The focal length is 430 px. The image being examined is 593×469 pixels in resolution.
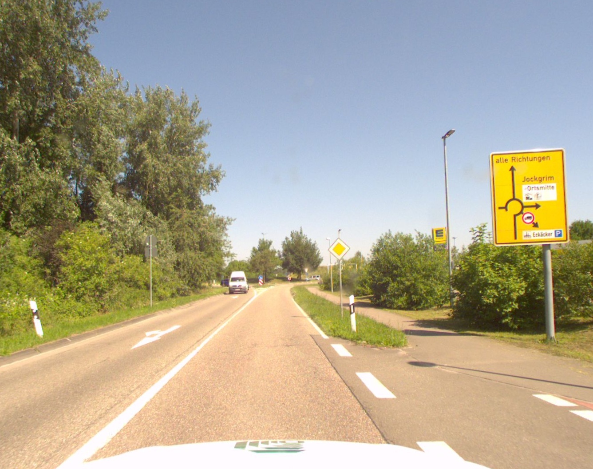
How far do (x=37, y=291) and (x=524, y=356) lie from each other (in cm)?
2251

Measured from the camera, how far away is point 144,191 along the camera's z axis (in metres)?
39.1

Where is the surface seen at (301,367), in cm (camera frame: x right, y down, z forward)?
(6, 223, 716)

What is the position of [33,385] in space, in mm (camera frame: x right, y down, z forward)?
(-3913, 2195, 5897)

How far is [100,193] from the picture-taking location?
32137 mm

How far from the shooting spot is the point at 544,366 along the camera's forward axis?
716 centimetres

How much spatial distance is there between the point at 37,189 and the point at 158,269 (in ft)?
31.3

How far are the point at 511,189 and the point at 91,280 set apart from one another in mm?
17781

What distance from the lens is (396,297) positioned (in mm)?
21670

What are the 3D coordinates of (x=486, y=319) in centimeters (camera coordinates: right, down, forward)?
(574, 262, 1351)

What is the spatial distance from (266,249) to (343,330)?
66513mm

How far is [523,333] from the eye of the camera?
12.1m

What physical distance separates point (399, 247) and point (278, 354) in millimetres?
16948

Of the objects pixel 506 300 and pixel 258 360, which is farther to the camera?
pixel 506 300

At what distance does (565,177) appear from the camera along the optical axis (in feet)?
35.4

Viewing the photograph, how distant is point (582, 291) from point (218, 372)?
10087 mm

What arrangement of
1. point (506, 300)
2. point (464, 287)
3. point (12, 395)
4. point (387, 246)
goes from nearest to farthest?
point (12, 395), point (506, 300), point (464, 287), point (387, 246)

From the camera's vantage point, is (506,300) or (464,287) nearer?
(506,300)

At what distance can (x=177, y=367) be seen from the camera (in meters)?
7.16

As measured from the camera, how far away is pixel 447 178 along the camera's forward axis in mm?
21088

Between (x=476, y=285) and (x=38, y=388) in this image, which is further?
(x=476, y=285)

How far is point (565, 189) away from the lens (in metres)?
10.7

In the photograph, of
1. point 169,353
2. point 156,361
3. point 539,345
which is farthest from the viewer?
point 539,345
